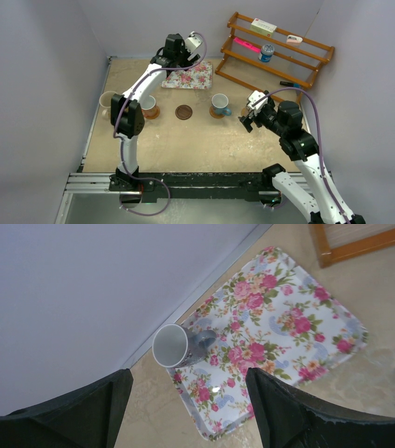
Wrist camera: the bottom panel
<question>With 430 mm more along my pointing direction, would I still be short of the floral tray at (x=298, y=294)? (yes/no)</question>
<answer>No.</answer>
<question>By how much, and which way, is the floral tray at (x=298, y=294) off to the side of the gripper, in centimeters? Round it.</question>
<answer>Roughly 16 cm right for the floral tray at (x=298, y=294).</answer>
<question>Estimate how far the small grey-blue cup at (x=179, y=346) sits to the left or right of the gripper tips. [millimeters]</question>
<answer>Around 25 mm left.</answer>
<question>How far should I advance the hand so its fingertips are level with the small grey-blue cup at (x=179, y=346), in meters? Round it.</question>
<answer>Close to 0.12 m.</answer>
